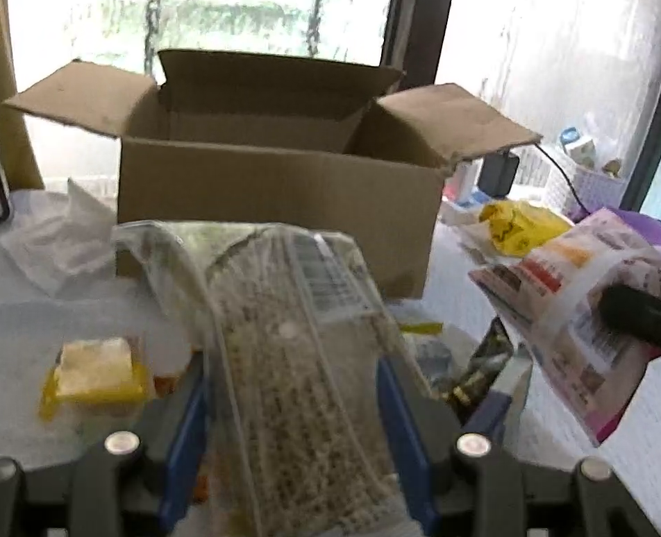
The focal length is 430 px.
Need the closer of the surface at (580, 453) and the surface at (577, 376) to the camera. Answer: That would be the surface at (577, 376).
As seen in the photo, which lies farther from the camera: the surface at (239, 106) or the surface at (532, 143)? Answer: The farther one is the surface at (239, 106).
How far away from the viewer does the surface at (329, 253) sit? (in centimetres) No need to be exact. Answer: It's about 17 cm away.
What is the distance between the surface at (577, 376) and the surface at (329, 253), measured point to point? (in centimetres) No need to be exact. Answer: That's roughly 13 cm.
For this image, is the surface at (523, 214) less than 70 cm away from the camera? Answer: yes
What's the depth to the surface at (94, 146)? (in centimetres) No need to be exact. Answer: Close to 53 cm.
